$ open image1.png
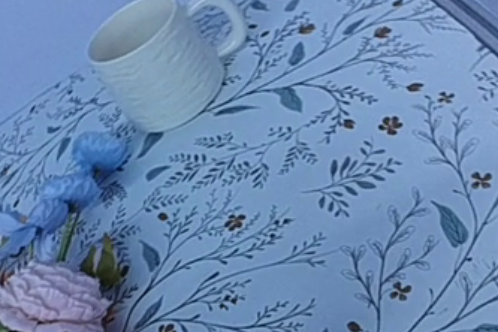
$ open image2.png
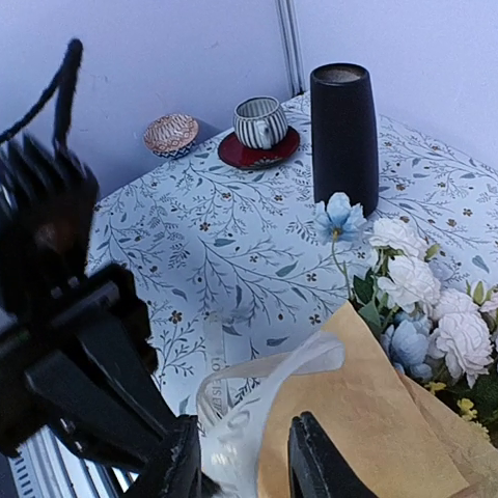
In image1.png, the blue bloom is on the left.
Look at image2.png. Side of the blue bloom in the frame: right.
